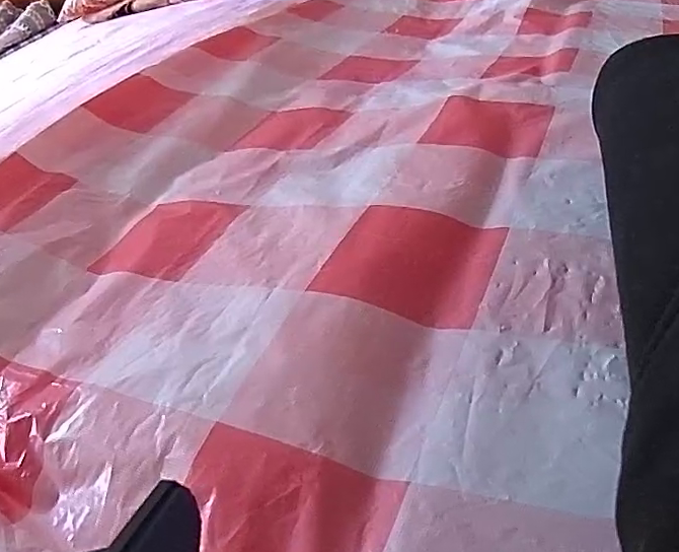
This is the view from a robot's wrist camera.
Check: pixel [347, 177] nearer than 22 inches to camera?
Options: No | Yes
Yes
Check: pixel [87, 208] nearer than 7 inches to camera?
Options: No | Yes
No
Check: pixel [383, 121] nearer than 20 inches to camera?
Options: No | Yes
Yes
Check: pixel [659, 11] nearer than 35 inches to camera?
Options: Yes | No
Yes
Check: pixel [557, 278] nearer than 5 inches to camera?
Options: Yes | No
No
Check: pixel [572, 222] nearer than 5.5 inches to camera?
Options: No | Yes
No
